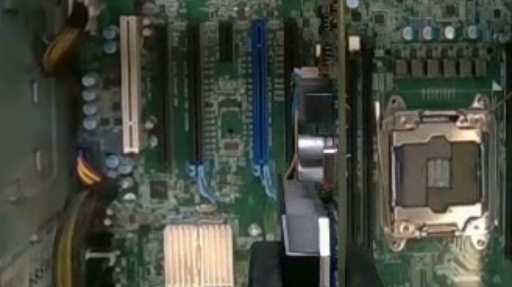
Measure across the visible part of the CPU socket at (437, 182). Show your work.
Actual span ≈ 8.1 cm
Opposite edges: (437, 111), (437, 234)
Span in pixels = 234 − 111 = 123 px
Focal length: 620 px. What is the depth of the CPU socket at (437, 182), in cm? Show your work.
Depth = focal length × actual span / span in pixels = 620 × 8.1 / 123 = 40.8 cm
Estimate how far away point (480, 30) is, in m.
0.396
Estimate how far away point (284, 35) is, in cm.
38.6
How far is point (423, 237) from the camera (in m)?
0.403
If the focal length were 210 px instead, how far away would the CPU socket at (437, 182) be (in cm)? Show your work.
Depth = focal length × actual span / span in pixels = 210 × 8.1 / 123 = 13.8 cm
